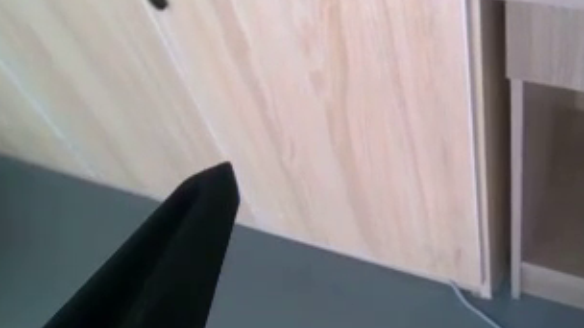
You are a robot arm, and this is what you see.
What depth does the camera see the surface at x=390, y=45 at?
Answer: Roughly 0.684 m.
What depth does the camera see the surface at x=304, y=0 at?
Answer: Roughly 0.700 m.
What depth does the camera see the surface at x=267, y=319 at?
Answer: Roughly 1.137 m.
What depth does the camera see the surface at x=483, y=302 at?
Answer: Roughly 1.040 m.
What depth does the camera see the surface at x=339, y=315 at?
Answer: Roughly 1.103 m.
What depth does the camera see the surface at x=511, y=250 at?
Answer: Roughly 0.907 m.
